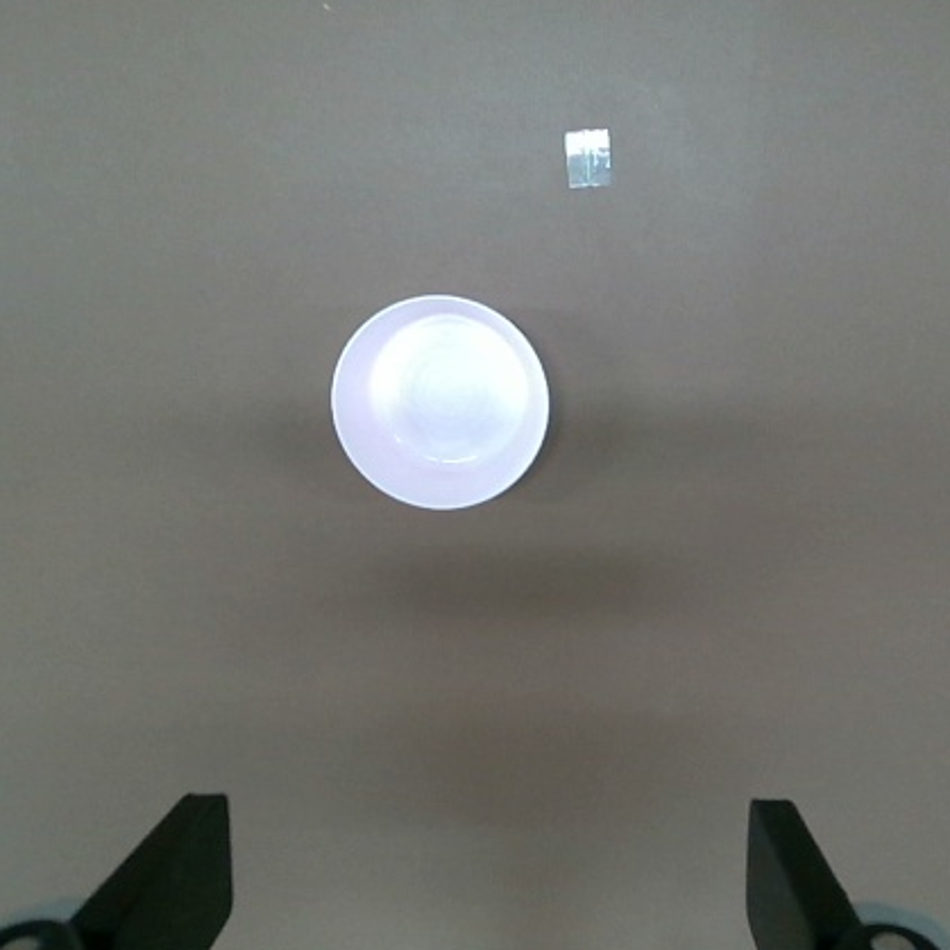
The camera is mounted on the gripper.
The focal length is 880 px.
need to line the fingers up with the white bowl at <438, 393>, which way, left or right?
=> Left.
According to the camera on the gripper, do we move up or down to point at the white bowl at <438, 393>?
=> Up.
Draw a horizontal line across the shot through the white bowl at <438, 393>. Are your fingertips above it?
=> No.
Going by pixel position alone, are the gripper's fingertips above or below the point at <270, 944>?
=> Above.
